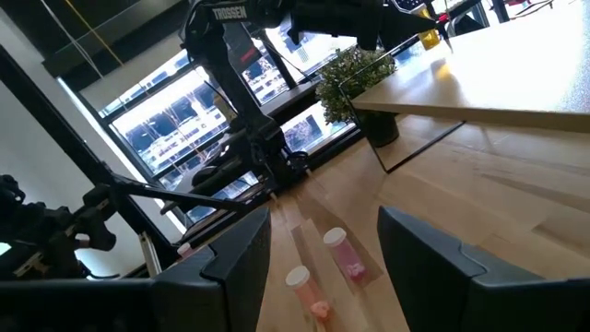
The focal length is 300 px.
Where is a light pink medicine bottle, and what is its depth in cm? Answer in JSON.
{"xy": [300, 281], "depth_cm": 31.1}
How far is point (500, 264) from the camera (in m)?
0.064
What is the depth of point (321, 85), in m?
0.639
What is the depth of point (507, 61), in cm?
27.7
